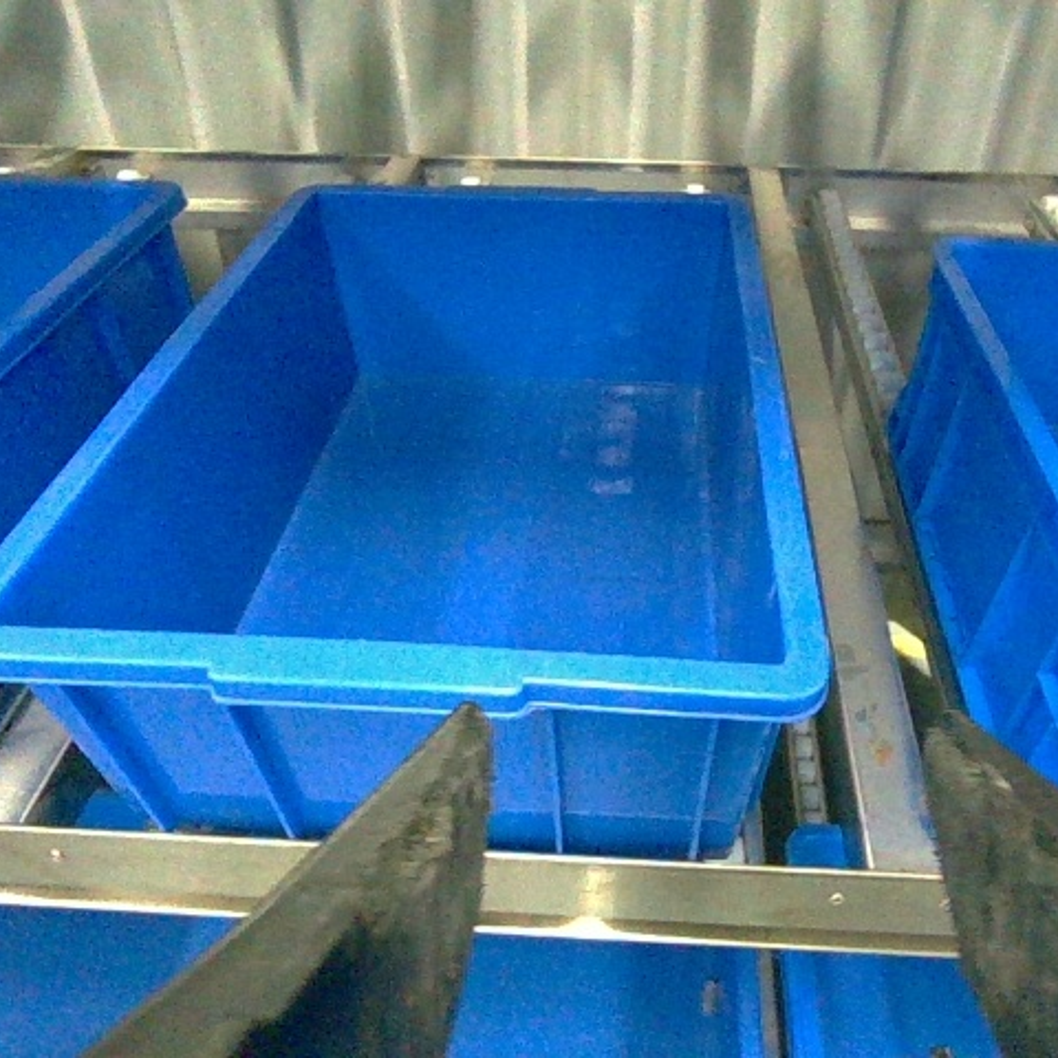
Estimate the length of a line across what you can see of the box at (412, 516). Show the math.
Actual size ≈ 34.2 cm
Edge pixels: (37, 502), (810, 532)
Size in pixels = √((810 − 37)² + (532 − 502)²) = 774 px
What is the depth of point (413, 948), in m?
0.075
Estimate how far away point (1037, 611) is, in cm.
43.2
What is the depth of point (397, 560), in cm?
59.9
